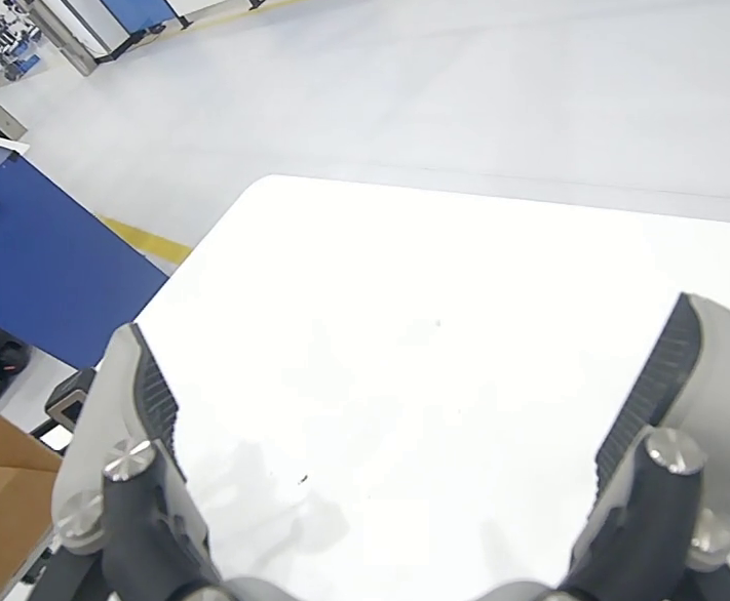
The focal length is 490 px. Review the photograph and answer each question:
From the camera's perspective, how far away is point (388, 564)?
0.400 m

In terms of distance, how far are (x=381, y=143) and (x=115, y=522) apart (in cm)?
222.8

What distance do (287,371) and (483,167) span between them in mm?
1399

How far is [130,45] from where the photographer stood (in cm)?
658.6

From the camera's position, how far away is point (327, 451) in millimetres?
493

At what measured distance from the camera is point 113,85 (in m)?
5.603

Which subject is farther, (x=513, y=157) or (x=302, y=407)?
(x=513, y=157)

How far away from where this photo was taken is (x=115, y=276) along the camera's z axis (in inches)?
66.56

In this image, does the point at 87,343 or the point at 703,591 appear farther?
the point at 87,343

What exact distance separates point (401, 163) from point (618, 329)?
1680 mm

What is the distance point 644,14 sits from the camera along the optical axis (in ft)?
6.068

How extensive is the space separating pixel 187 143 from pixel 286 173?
51.14 inches

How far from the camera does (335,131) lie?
244.1cm

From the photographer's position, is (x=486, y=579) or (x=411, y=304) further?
(x=411, y=304)

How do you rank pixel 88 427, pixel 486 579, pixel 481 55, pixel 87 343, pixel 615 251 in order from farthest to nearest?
pixel 481 55 → pixel 87 343 → pixel 615 251 → pixel 486 579 → pixel 88 427

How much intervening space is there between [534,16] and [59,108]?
6.239 metres

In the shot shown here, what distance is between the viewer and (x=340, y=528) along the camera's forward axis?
439 millimetres

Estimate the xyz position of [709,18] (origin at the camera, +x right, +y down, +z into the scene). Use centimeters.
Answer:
(124.8, -101.1, 166.0)

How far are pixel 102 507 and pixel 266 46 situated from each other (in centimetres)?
435.7

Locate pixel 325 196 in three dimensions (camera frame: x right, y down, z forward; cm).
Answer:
(-4.8, -16.3, 77.4)

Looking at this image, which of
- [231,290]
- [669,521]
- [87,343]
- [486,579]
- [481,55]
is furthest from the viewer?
[481,55]

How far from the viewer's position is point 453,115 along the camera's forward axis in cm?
205.1

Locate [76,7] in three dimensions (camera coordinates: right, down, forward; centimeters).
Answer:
(-357.5, -367.4, 603.2)
